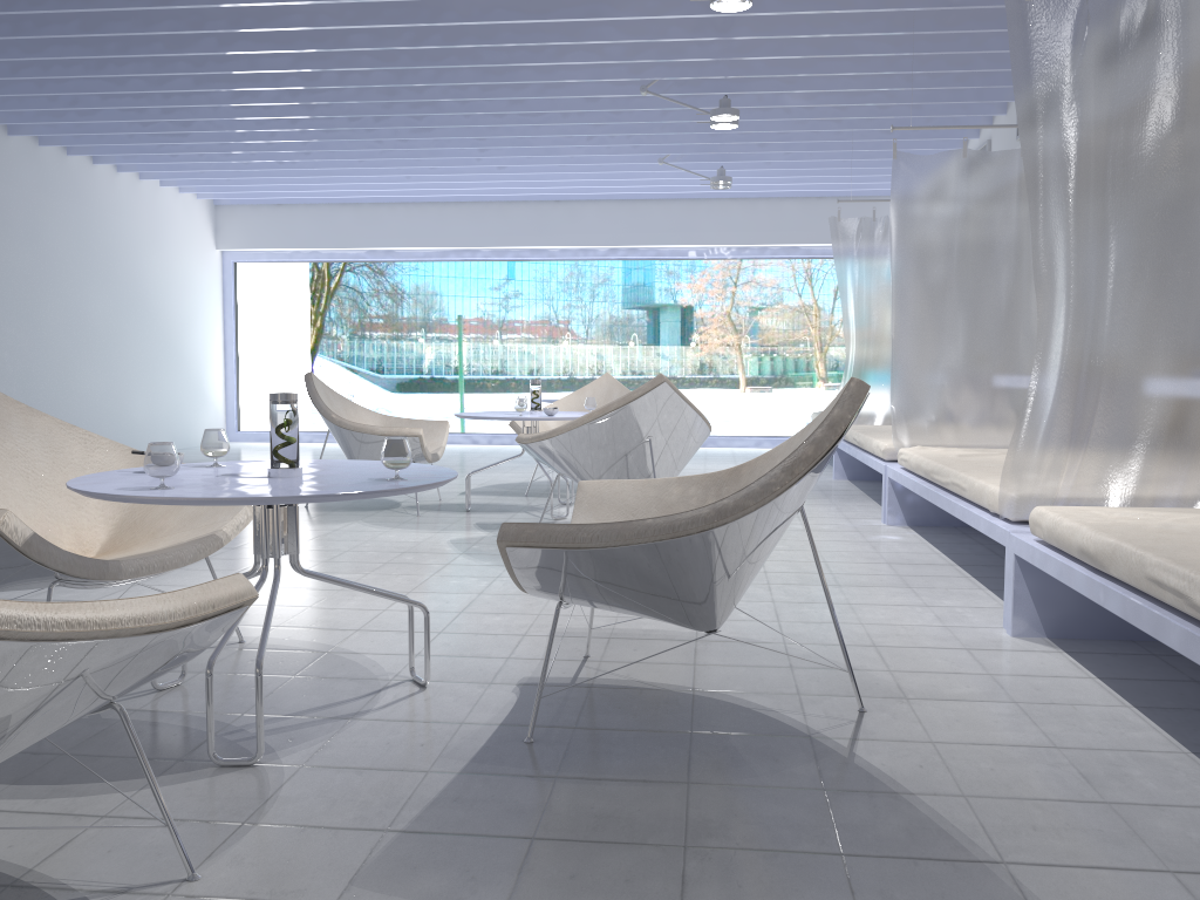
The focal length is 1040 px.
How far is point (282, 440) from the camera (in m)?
2.260
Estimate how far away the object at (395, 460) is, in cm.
224.2
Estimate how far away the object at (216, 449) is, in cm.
252.4
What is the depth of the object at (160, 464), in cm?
205.4
